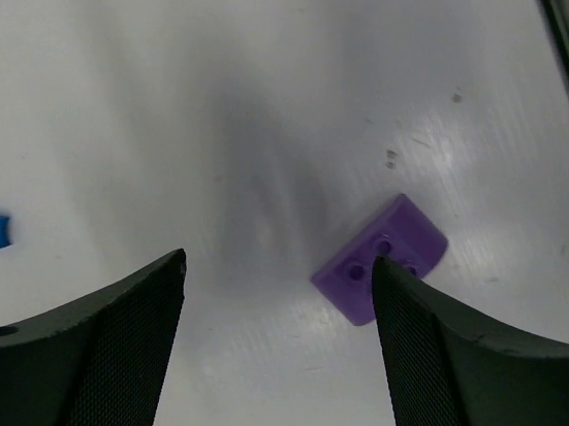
### What's the distance to point (22,232) from the camera position?
The camera's distance to point (22,232) comes out to 21.4cm.

### camera to point (75,76) distance pls
Point (75,76) has a depth from the camera of 19.8cm.

### What depth does the camera see point (419,417) at?
The range from the camera to point (419,417) is 9.3cm.

### Depth to point (97,220), please.
Point (97,220) sits 20.9cm from the camera.

### Depth to point (437,153), please.
From where the picture was taken, point (437,153) is about 18.8cm away.

### Does point (314,418) fall at a range of less than 44cm from the camera? Answer yes or no.
Yes

### depth from camera for point (16,209)
Point (16,209) appears at a camera distance of 21.3cm.

